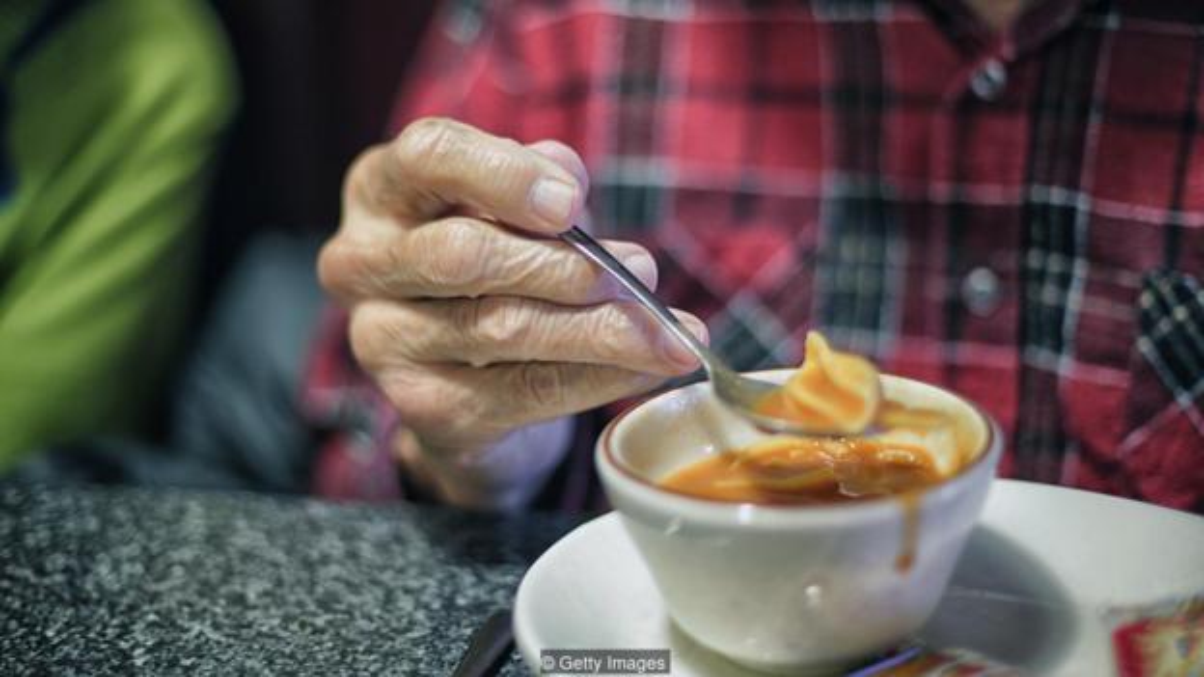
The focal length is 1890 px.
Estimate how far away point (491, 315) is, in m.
0.583
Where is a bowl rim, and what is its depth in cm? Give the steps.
Position in the image: (784, 512)
Endpoints: (602, 481), (992, 469)
Apparent size = sqrt((992 - 602)^2 + (481 - 469)^2) = 390 px
Physical size ≈ 9.7 cm
Distance = focal length * physical size / apparent size = 1890 * 9.7 / 390 = 47.0 cm
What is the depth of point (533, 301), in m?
0.572
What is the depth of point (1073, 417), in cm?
68.4
